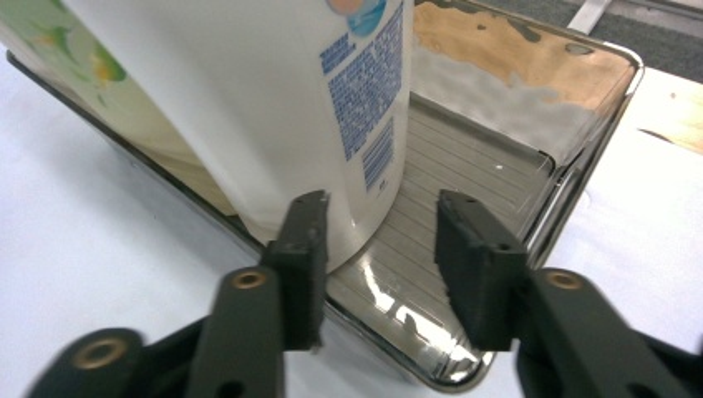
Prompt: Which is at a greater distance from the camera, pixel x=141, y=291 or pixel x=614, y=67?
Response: The more distant is pixel x=141, y=291.

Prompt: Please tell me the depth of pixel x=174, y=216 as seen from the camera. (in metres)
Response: Roughly 0.218 m from the viewpoint.

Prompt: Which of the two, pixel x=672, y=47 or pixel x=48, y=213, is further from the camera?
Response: Pixel x=672, y=47 is more distant.

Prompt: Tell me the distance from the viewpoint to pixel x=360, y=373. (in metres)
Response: Approximately 0.169 m.

